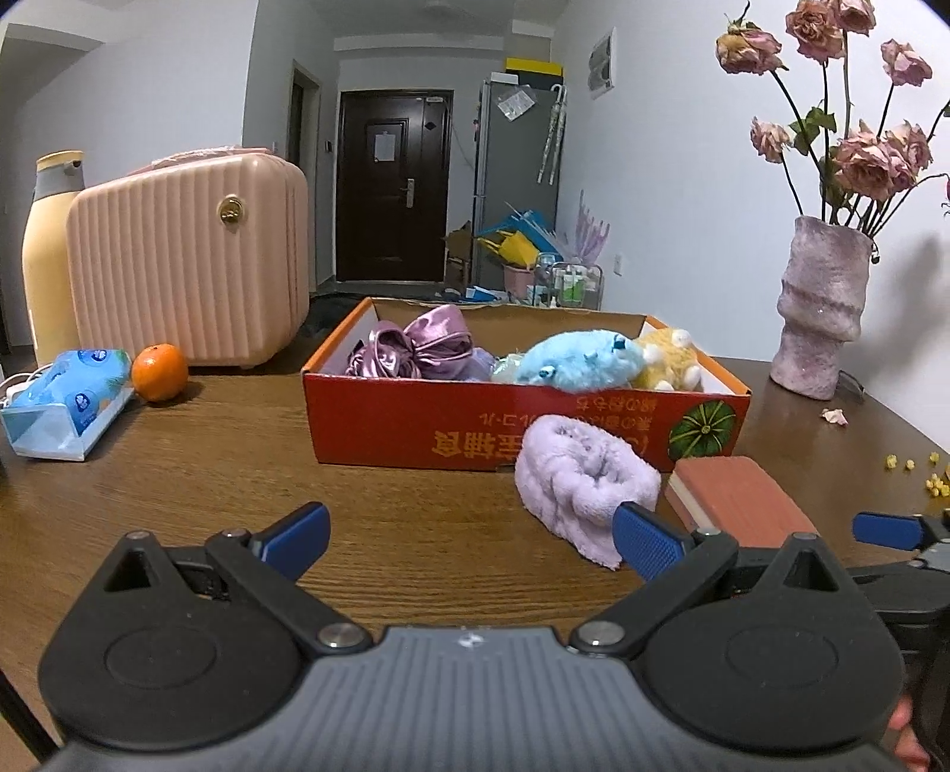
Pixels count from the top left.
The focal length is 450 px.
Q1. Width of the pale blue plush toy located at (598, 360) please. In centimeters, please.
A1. 3.8 centimeters

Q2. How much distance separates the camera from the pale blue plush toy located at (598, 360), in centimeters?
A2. 26.4 centimeters

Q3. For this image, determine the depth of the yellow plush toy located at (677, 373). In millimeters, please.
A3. 335 millimeters

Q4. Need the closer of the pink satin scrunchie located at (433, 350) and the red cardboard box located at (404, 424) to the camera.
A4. the red cardboard box

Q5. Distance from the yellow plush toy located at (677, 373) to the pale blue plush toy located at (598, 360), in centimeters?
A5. 11.5 centimeters

